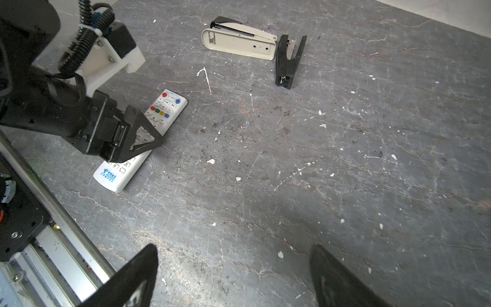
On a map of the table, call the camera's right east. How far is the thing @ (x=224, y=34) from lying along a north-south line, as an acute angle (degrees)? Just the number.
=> 73
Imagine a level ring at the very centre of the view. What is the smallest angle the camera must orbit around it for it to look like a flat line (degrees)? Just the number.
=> 68
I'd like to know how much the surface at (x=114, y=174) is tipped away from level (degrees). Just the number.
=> 3
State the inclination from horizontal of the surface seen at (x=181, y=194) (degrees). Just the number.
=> 0
